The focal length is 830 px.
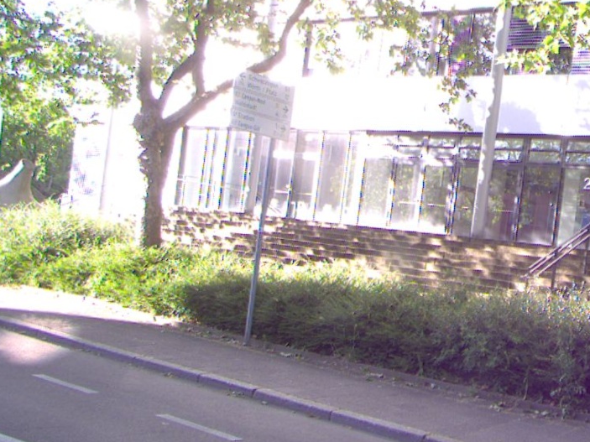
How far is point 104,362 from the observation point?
10312 mm

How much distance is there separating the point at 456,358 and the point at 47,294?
8.35 meters

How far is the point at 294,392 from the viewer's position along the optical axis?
896cm

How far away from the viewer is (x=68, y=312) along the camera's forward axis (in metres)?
13.7

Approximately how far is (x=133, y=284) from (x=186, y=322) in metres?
1.28

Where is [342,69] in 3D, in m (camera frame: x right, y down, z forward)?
(0.97, -2.82, 16.48)

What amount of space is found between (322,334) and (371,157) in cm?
1760

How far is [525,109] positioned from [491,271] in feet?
25.1

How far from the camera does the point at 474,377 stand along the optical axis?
967cm

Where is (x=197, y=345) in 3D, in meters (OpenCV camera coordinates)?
(-1.24, 1.60, 11.52)

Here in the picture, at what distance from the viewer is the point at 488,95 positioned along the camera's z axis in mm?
20071

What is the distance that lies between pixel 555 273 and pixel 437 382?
679 cm

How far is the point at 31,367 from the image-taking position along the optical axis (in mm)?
9434

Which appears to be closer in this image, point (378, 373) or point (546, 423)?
point (546, 423)

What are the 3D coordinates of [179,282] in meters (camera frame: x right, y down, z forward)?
(-1.67, 0.91, 13.31)

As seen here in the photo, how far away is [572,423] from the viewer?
812 centimetres

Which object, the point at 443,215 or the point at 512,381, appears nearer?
the point at 512,381

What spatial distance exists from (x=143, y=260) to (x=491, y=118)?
952 centimetres

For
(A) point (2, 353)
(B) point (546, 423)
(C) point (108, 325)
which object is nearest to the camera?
(B) point (546, 423)

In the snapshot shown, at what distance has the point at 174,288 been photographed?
1331 centimetres

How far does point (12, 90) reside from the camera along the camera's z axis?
23.7m

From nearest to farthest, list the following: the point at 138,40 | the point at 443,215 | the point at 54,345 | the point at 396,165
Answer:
the point at 54,345 → the point at 138,40 → the point at 396,165 → the point at 443,215

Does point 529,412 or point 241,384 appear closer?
point 529,412
